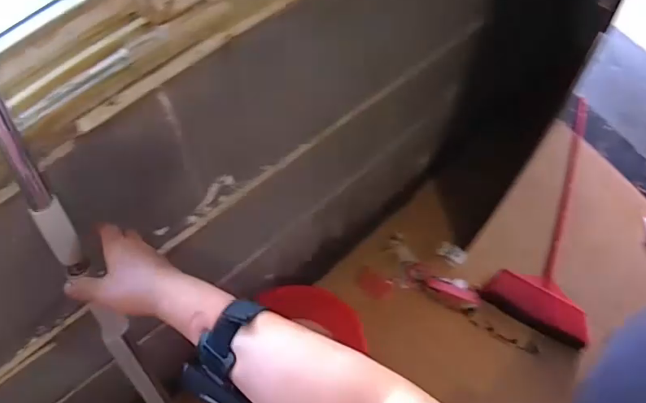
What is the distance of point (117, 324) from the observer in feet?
1.837

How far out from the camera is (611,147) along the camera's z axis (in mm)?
1618

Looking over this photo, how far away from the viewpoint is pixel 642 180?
154.8cm

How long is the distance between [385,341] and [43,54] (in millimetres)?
1080

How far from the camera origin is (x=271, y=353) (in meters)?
0.347

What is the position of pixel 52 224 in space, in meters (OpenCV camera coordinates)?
(-0.259, 0.021, 0.431)

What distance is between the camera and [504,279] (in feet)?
4.368

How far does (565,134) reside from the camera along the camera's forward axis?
5.405 ft

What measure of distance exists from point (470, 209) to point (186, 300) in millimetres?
1559

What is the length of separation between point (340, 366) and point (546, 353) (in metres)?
1.175

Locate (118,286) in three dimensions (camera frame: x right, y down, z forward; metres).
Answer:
(-0.179, 0.075, 0.408)

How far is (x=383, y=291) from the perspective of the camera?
133.0 cm

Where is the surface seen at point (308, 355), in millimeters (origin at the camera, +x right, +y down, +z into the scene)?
(-8, 107, 338)

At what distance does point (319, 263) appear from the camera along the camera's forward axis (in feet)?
4.199

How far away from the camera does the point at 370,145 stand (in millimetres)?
1025
